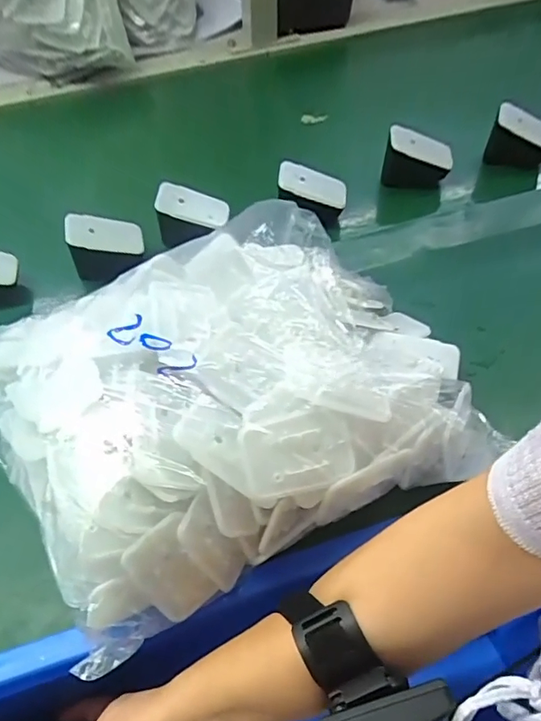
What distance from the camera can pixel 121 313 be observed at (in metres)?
0.326

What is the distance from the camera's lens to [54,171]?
74.5 centimetres

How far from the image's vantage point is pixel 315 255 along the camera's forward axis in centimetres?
35.7

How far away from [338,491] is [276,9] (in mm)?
723

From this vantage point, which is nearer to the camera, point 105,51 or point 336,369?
point 336,369

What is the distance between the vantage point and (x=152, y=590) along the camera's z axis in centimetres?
26.1

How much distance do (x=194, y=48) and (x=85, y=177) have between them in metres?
0.220

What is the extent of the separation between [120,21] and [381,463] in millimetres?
682

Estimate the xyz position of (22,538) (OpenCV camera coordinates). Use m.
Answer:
(-0.175, 0.129, 0.330)

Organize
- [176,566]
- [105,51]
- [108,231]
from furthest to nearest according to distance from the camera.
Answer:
[105,51]
[108,231]
[176,566]

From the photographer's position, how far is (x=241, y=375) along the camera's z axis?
0.986 feet

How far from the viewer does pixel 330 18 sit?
83.2 centimetres

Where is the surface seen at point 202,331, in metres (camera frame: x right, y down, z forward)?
(-0.040, -0.008, 0.317)

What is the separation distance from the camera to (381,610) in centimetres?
23.7

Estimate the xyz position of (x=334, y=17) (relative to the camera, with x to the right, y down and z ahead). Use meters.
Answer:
(0.078, -0.402, 0.829)

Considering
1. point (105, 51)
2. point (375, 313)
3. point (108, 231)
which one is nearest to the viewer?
point (375, 313)

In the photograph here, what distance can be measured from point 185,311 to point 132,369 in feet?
0.177

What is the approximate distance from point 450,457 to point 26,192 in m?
0.657

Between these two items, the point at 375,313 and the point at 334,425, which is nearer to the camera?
the point at 334,425

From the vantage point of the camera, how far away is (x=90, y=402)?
0.921 feet

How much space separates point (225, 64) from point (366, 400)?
2.035 ft

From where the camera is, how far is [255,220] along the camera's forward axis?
434 millimetres
